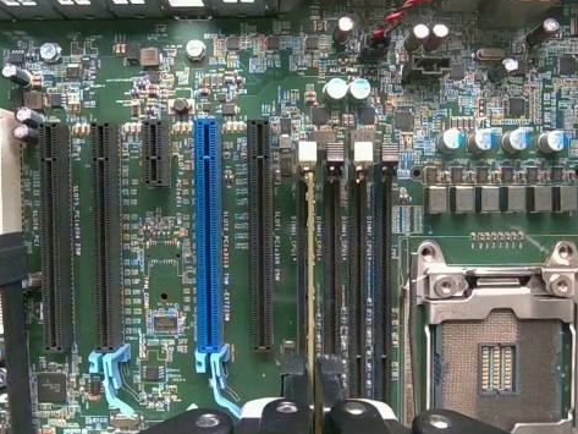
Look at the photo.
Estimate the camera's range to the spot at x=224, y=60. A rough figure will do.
8 in

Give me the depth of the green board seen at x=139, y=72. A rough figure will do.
8 in

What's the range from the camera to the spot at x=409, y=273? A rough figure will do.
7 in

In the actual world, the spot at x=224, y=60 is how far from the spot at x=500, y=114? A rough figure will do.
4 in

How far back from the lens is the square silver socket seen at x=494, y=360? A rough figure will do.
8 in

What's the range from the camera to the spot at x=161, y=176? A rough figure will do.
7 in

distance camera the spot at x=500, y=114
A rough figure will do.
8 in

